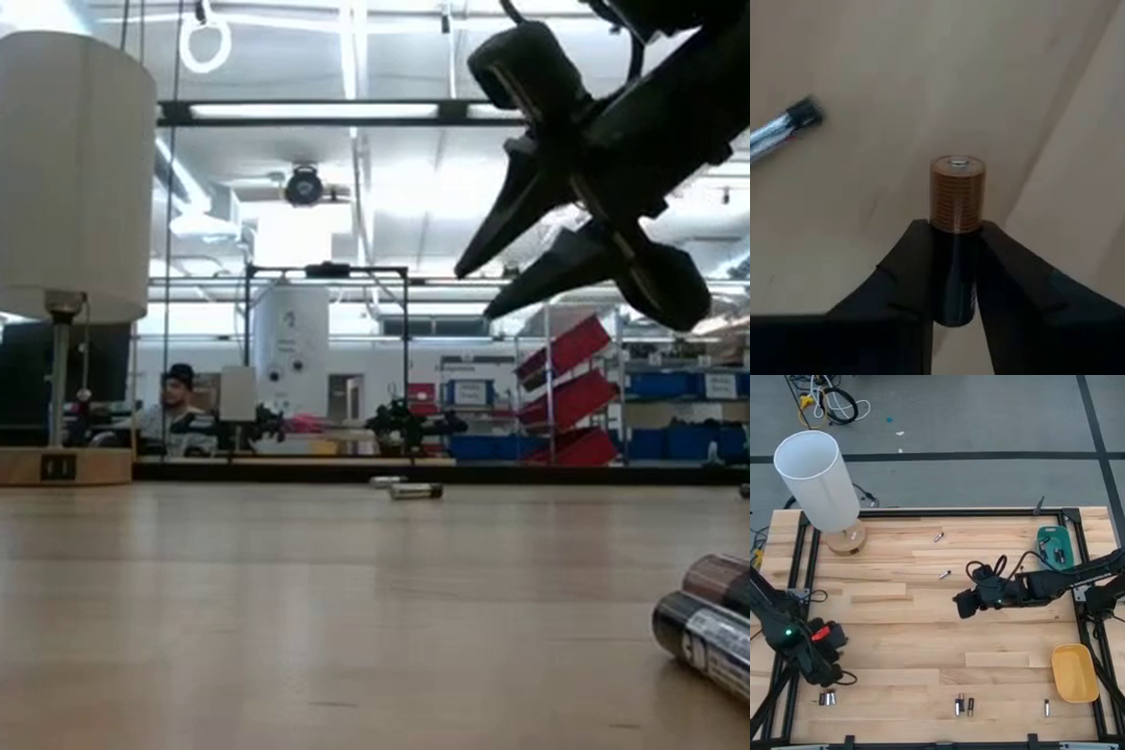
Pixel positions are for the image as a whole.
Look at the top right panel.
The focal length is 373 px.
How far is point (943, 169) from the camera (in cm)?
9.2
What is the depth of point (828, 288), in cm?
14.7
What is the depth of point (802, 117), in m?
0.135
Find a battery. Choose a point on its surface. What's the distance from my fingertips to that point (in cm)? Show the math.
Where the fingertips would meet: at (951, 237), depth ≈ 11.0 cm
Battery: at (956, 195), depth ≈ 9.0 cm
Forward = object depth - fingertip depth = 9.0 - 11.0 = -2.0 cm
Right of the fingertips ≈ 0.0 cm
Down from the fingertips ≈ -1.4 cm
Distance = √(forward² + right² + down²) = √((-2.0)² + 0.0² + (-1.4)²) = 2.4 cm
